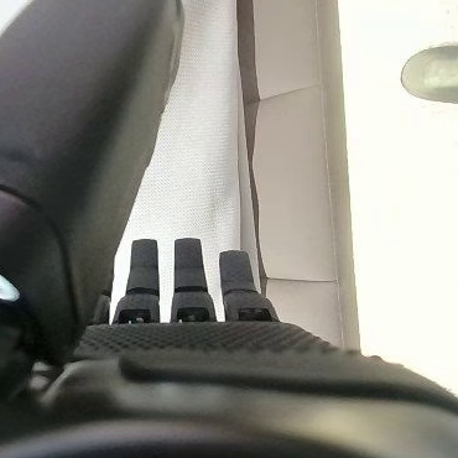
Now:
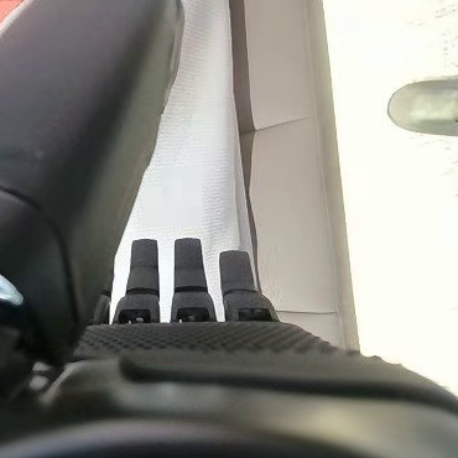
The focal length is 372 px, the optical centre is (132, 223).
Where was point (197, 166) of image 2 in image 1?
[199, 140]
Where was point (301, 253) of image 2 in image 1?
[302, 224]
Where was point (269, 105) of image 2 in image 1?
[275, 74]
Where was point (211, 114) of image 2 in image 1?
[213, 87]
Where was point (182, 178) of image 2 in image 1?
[184, 152]
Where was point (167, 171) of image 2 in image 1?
[169, 145]
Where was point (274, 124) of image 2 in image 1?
[279, 93]
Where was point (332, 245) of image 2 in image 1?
[333, 217]
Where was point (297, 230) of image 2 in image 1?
[300, 202]
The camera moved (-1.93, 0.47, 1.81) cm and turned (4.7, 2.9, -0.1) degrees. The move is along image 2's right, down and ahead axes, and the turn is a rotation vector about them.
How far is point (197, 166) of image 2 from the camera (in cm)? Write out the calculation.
Same point in image 1: (199, 140)
Lens distortion: small
Without the rotation = (199, 140) rotated by (-4.7, -2.9, 0.1) degrees = (179, 172)
Parallax in x = 179 − 197 = -18 px
Pixels from centre = 179 − 132 = 47 px
Depth = (focal length × move right − pixels from centre × move ahead) / parallax = (372 × (-1.93) − 47 × 1.81) / (-18) = (-717.96 − 85.07) / (-18) = -803.03 / (-18) = 44.6 cm
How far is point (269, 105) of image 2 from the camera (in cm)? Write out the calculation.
Same point in image 1: (275, 74)
Lens distortion: small
Without the rotation = (275, 74) rotated by (-4.7, -2.9, 0.1) degrees = (250, 111)
Parallax in x = 250 − 269 = -19 px
Pixels from centre = 250 − 132 = 118 px
Depth = (focal length × move right − pixels from centre × move ahead) / parallax = (372 × (-1.93) − 118 × 1.81) / (-19) = (-717.96 − 213.58) / (-19) = -931.54 / (-19) = 49.0 cm
